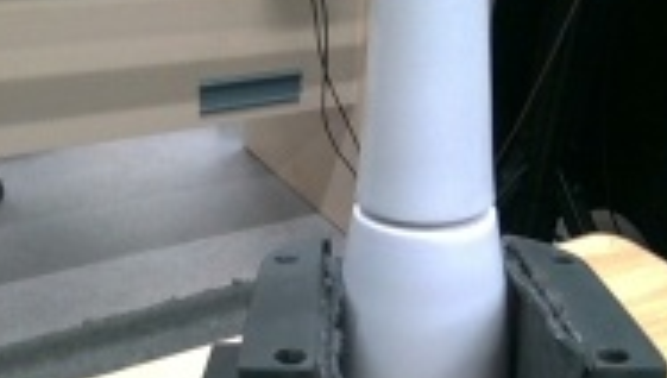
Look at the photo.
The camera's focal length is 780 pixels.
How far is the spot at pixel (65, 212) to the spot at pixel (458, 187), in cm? Approx. 173.5 cm.
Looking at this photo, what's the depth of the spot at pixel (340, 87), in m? Approx. 1.553 m.
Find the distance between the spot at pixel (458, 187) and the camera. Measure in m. Approx. 0.091 m.
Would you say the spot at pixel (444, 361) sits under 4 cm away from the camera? No.
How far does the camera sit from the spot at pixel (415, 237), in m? Approx. 0.091 m.
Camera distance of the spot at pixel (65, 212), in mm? Approx. 1715 mm.
